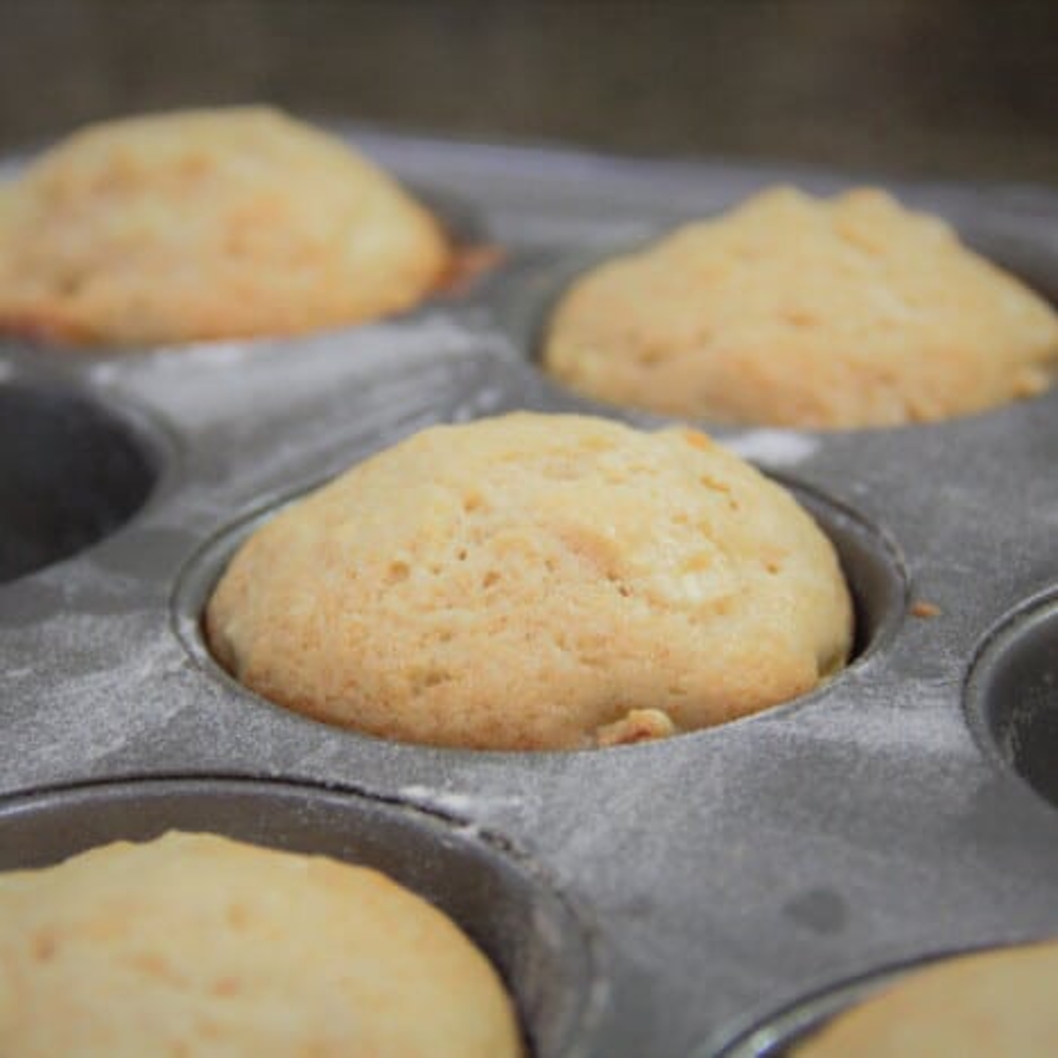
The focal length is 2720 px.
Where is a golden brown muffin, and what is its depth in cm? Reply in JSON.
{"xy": [536, 591], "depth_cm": 27.2}
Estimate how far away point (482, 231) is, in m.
0.40
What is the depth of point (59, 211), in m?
0.38
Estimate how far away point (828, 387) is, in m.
0.33
